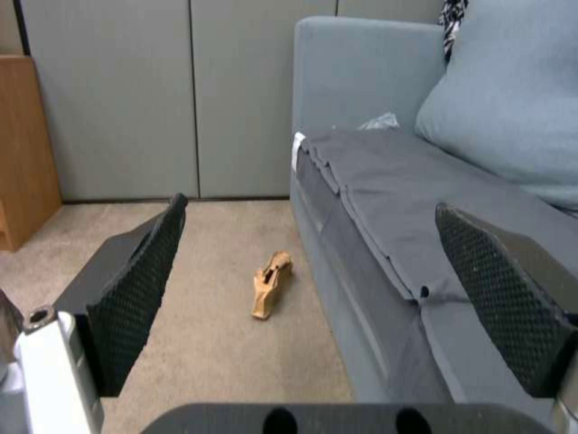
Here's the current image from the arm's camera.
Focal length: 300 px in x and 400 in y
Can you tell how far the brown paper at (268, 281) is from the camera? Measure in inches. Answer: 30 in.
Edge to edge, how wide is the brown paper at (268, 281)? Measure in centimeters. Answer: 7 cm.
